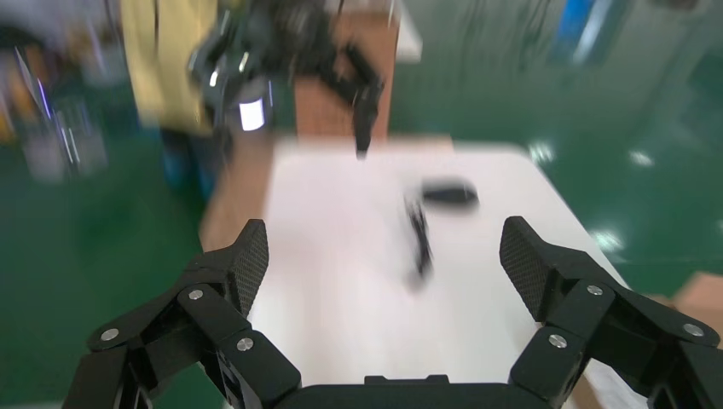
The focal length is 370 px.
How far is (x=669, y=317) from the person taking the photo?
0.299ft

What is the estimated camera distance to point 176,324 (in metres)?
0.097

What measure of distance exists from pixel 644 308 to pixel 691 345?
0.52 inches

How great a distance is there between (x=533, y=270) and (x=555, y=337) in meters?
0.046

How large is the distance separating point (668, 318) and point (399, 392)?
7.3 centimetres

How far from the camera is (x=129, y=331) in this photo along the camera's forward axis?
0.288 ft

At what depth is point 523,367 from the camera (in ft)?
0.241

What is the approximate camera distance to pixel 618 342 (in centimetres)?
9.6

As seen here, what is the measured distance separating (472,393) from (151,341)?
0.246ft

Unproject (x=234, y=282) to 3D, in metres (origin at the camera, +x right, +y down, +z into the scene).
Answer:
(-0.040, 0.023, 0.114)

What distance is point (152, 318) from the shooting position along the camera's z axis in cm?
9.2

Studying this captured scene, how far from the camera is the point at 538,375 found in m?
0.072

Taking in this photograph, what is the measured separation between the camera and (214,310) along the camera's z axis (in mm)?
92

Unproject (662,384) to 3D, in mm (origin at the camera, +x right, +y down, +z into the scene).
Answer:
(71, 42, 87)

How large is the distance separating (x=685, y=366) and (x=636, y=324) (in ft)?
0.051

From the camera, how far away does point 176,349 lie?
96mm

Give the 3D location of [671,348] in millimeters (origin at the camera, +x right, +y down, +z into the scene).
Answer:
(71, 32, 86)
